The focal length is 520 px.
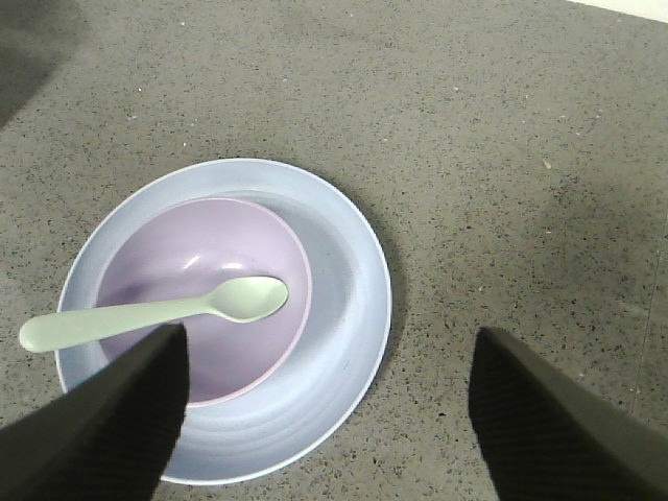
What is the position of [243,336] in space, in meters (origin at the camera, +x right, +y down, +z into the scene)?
(-0.062, 0.071, 0.352)

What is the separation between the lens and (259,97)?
465mm

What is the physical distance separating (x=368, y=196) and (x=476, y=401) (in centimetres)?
30.0

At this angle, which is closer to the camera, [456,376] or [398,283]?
[456,376]

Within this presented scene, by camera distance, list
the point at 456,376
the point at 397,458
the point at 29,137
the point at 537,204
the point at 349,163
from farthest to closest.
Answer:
the point at 29,137 → the point at 349,163 → the point at 537,204 → the point at 456,376 → the point at 397,458

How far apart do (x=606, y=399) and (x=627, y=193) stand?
16.0cm

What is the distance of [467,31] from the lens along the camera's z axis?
489mm

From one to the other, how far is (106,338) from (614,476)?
30.0 cm

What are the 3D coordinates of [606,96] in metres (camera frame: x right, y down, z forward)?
(0.231, -0.116, 0.444)

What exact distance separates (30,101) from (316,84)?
0.263 metres

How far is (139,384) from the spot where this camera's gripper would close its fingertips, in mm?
45

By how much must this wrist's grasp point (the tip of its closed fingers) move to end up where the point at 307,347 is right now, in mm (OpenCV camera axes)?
(-19, 48, 230)

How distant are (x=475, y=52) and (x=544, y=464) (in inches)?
17.66

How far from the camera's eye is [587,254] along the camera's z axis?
37.8 centimetres

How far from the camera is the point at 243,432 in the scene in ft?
1.069

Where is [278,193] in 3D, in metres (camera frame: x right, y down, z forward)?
(-0.043, -0.030, 0.397)

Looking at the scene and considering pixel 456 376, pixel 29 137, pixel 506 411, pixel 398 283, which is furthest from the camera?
pixel 29 137

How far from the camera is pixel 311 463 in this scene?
32.3cm

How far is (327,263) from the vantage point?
37.6 centimetres

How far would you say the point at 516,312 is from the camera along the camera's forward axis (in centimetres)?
36.1

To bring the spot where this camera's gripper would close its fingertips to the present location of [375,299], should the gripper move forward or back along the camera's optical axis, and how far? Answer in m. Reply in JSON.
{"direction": "forward", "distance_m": 0.229}

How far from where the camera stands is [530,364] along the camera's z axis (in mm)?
98

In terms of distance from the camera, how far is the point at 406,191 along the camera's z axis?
41.1 cm

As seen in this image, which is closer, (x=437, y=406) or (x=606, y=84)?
(x=437, y=406)

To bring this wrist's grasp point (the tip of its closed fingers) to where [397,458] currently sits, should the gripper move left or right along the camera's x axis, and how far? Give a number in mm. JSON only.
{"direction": "right", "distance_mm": 38}

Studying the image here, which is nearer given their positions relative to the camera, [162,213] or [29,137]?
[162,213]

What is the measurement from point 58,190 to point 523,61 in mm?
415
